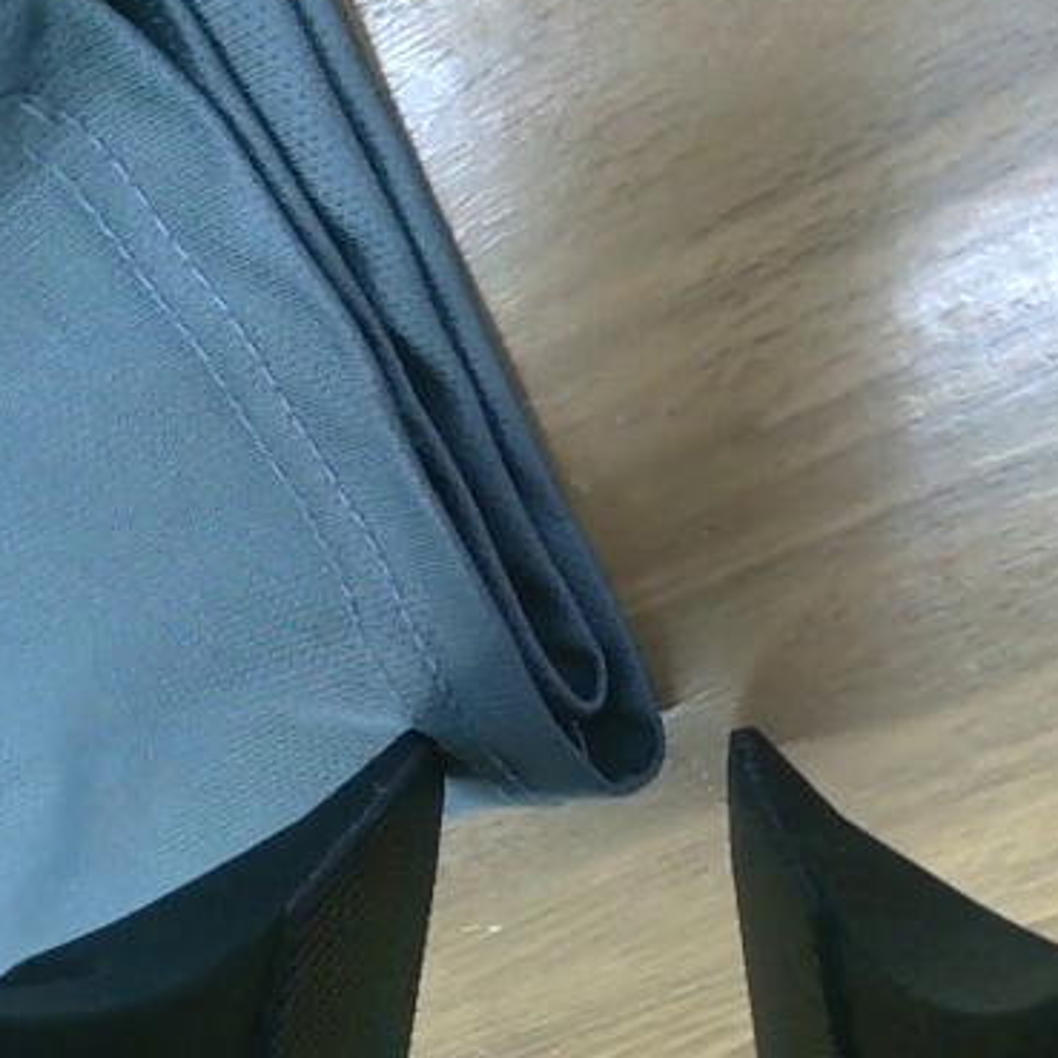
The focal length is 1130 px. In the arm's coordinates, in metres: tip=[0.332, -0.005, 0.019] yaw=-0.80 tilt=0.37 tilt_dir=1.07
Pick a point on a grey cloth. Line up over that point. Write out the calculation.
Grey cloth: pixel (130, 497)
Going straight down, the gripper lands at: (578, 754)
Gap right in the picture ≈ -0.055 m
Gap up in the picture ≈ 0.035 m
Picture right, in the arm's axes = (cos(yaw), sin(yaw)) = (cos(-0.80), sin(-0.80)) = (0.697, -0.717)
Picture up, in the arm's axes = (-sin(yaw), cos(yaw)) = (0.717, 0.697)
Move = gap right × picture right + gap up × picture up = -0.055 × (0.697, -0.717) + 0.035 × (0.717, 0.697) = (-0.013, 0.064) m
Goal = tip + move = (0.332, -0.005) + (-0.013, 0.064) = (0.319, 0.059) m
Length of the move = √((-0.013)² + 0.064²) = 0.065 m
Lined up to begin with (within 0.02 m)? 0.065 ≥ 0.02, so no
